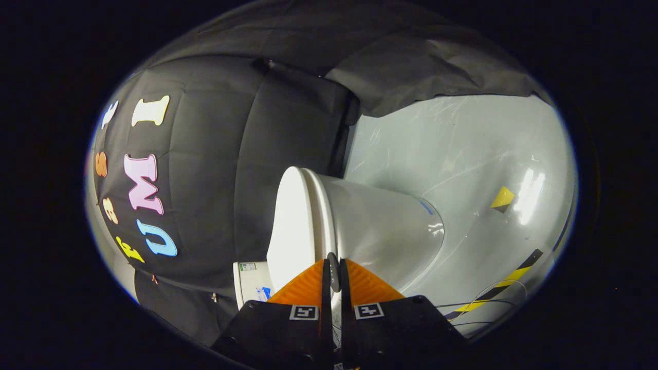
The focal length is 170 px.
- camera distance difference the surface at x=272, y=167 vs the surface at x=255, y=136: 11.9 centimetres
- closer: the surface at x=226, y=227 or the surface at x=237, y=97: The surface at x=237, y=97
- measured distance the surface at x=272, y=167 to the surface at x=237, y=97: 49.7 centimetres
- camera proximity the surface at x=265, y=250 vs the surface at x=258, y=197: The surface at x=258, y=197
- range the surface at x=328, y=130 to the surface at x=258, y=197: 62.5 centimetres
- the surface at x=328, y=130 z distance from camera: 98.2 centimetres
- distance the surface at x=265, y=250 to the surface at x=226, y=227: 35.6 centimetres
